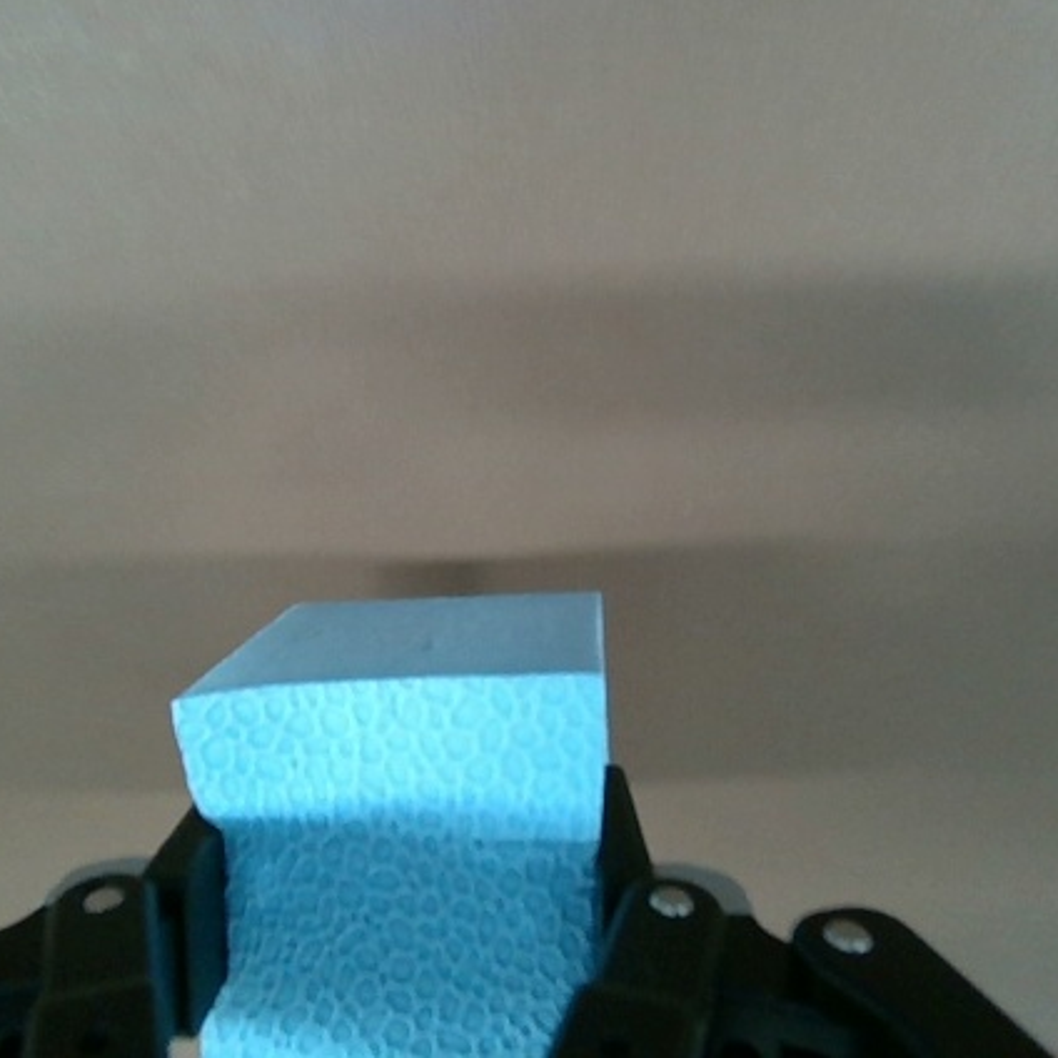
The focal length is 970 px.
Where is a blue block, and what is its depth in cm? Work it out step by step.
Pixel: (397, 757)
Edge pixels: (228, 839), (600, 823)
Size in pixels = sqrt((600 - 228)^2 + (839 - 823)^2) = 372 px
Physical size ≈ 4.8 cm
Depth = focal length * physical size / size in pixels = 970 * 4.8 / 372 = 12.5 cm
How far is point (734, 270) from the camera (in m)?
0.21
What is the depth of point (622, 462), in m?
0.22
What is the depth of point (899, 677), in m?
0.23
